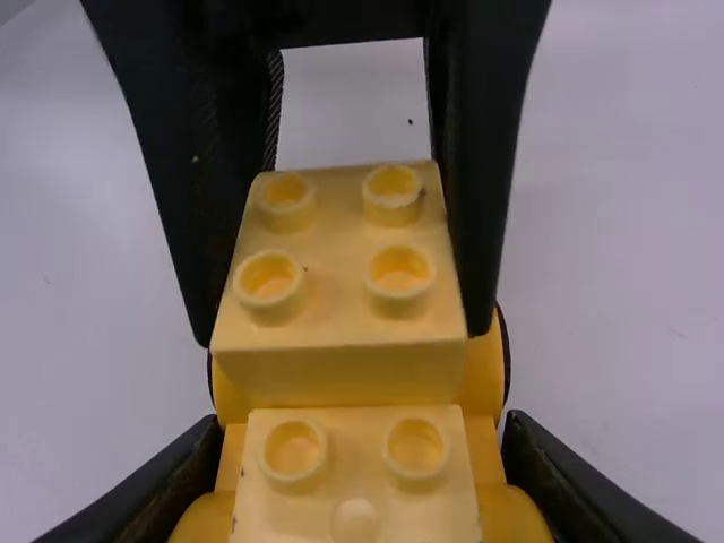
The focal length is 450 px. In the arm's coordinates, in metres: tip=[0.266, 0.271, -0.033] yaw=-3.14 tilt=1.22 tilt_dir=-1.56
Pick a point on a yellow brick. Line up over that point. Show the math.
Yellow brick: pixel (341, 250)
Spot straight below the gripper: (366, 439)
Offset right in the image: about -0.003 m
Offset up in the image: about 0.008 m
Image right, in the arm's axes = (cos(yaw), sin(yaw)) = (cos(-3.14), sin(-3.14)) = (-1.000, -0.002)
Image up, in the arm's axes = (-sin(yaw), cos(yaw)) = (0.002, -1.000)
Move = offset right * image right + offset up * image up = -0.003 * (-1.000, -0.002) + 0.008 * (0.002, -1.000) = (0.003, -0.008) m
Target = tip + move = (0.266, 0.271) + (0.003, -0.008) = (0.269, 0.263) m
Length of the move = sqrt(0.003^2 + (-0.008)^2) = 0.009 m
Lined up already (within 0.02 m)? 0.009 < 0.02, so yes
